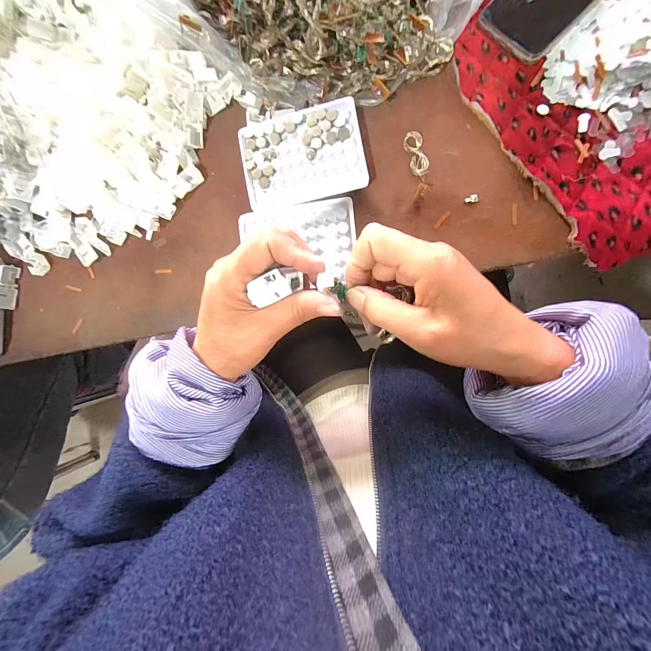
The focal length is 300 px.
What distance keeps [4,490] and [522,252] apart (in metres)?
0.970

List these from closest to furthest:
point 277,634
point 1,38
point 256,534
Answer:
1. point 277,634
2. point 256,534
3. point 1,38

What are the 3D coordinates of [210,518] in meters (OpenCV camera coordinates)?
(-0.078, 0.130, 0.202)

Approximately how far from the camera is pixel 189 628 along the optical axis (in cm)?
15.5

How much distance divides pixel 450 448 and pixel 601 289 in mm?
542

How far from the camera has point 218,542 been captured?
190 millimetres

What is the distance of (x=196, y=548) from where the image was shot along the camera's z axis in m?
0.185

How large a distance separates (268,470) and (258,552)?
5.8 cm

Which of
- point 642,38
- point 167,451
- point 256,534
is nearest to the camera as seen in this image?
point 256,534

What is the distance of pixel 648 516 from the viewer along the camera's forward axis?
0.197 metres

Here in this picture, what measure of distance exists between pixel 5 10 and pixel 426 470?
676 mm

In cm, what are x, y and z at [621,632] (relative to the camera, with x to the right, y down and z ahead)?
(12.8, 13.3, 13.0)

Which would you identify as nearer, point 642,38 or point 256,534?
point 256,534

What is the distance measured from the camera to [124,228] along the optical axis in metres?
0.360

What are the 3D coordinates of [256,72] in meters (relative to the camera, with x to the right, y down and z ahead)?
(-0.078, -0.288, 0.340)

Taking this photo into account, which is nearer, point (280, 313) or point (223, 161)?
point (280, 313)

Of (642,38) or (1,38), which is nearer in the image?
(642,38)

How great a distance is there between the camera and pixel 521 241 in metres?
0.311

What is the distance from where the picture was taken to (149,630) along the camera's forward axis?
153 millimetres

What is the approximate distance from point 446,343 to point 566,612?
0.137 meters

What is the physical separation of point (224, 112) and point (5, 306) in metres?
0.371

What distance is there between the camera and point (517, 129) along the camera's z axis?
30.5 centimetres

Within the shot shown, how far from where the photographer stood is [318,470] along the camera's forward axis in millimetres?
263
